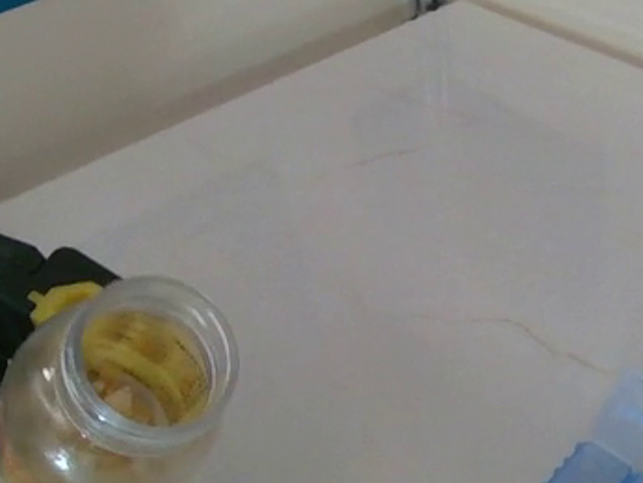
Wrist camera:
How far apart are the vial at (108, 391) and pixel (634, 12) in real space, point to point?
Approximately 62.2 cm.
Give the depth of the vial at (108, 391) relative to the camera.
Approximately 16.1 cm.
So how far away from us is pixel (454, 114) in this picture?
Approximately 63.8 cm.
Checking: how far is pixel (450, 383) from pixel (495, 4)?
Approximately 52.5 cm.
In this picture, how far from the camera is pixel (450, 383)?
Approximately 41.3 cm.
